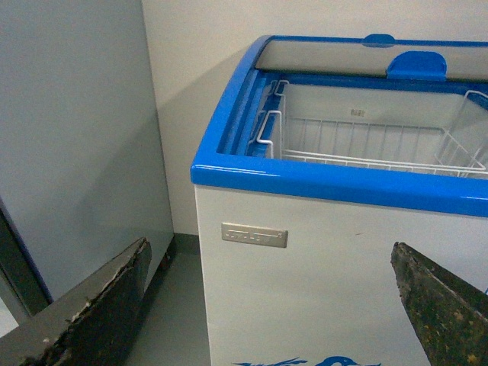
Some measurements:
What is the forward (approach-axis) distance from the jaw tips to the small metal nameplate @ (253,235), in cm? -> About 18.6 centimeters
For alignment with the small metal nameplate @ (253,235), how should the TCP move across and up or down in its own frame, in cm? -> Right: 0.2 centimeters, down: 14.4 centimeters
